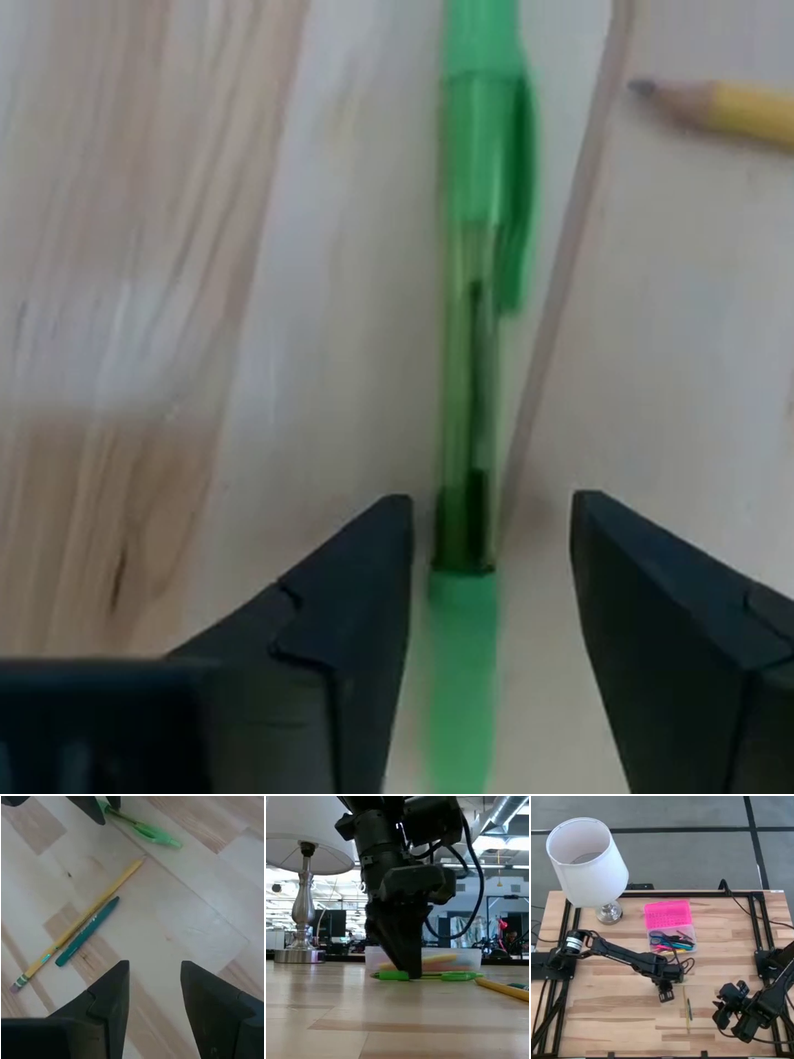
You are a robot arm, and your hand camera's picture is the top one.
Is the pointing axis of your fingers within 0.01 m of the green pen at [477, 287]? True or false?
false
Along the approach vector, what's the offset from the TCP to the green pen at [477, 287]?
About 9 mm.
